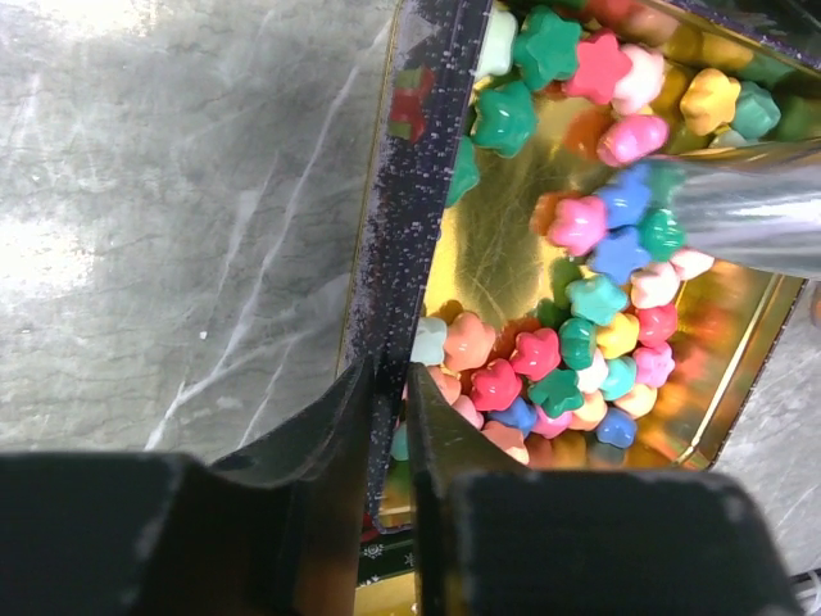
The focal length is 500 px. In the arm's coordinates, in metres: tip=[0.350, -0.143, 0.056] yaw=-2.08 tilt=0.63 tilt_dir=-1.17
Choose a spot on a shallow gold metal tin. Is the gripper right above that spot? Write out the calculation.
Shallow gold metal tin: pixel (494, 266)
Going straight down, the gripper lands at: (367, 344)
Offset right in the image ~ 0.061 m
Offset up in the image ~ 0.014 m
Image right, in the arm's axes = (cos(yaw), sin(yaw)) = (cos(-2.08), sin(-2.08)) = (-0.487, -0.873)
Image up, in the arm's axes = (-sin(yaw), cos(yaw)) = (0.873, -0.487)
Move = offset right * image right + offset up * image up = 0.061 * (-0.487, -0.873) + 0.014 * (0.873, -0.487) = (-0.017, -0.060) m
Goal = tip + move = (0.350, -0.143) + (-0.017, -0.060) = (0.333, -0.203) m
Length of the move = sqrt((-0.017)**2 + (-0.060)**2) = 0.062 m
Lined up (within 0.02 m)? 0.062 >= 0.02, so no
